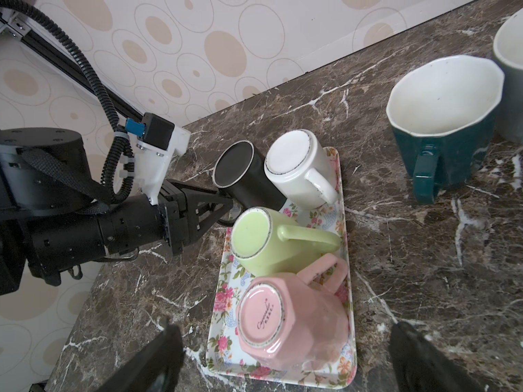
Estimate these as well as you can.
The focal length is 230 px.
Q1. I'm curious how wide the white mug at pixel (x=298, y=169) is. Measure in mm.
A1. 78 millimetres

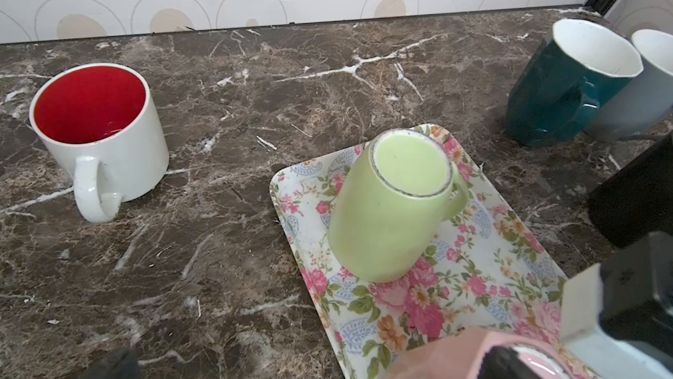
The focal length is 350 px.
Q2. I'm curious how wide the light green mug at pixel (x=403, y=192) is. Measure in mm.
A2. 73 millimetres

